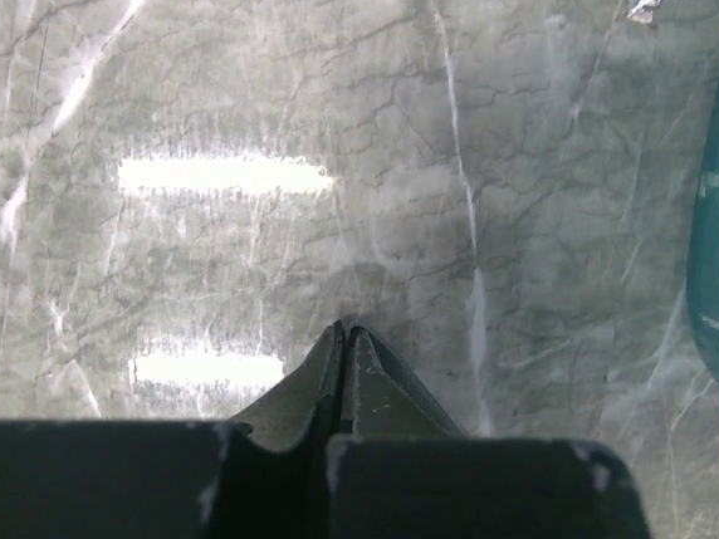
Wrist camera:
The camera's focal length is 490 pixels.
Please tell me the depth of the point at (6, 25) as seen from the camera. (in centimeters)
13.6 cm
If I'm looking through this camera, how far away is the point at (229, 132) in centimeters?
14.1 cm
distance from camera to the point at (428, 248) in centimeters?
14.6 cm
